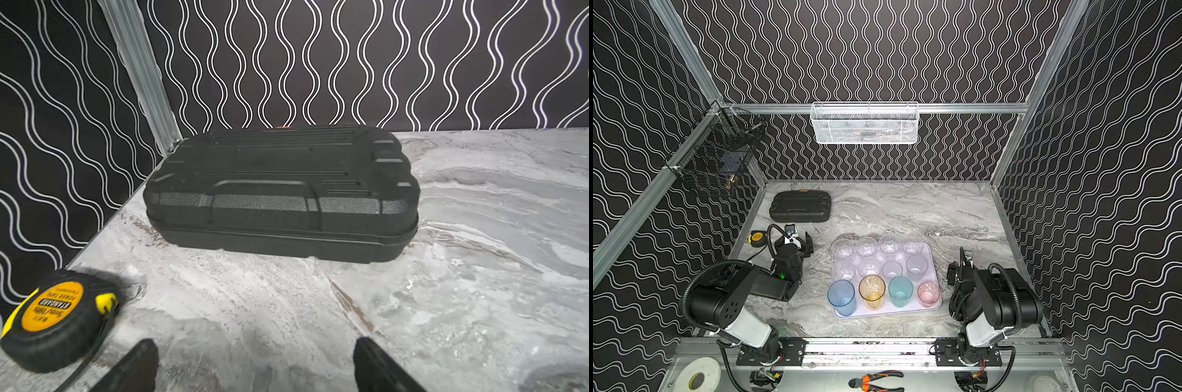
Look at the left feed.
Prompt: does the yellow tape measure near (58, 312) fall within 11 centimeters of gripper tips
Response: No

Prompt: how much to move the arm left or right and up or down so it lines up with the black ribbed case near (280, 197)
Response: Translate 1.9 centimeters to the right and 0.6 centimeters up.

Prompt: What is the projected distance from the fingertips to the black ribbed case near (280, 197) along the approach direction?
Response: 12.2 centimeters along the approach axis.

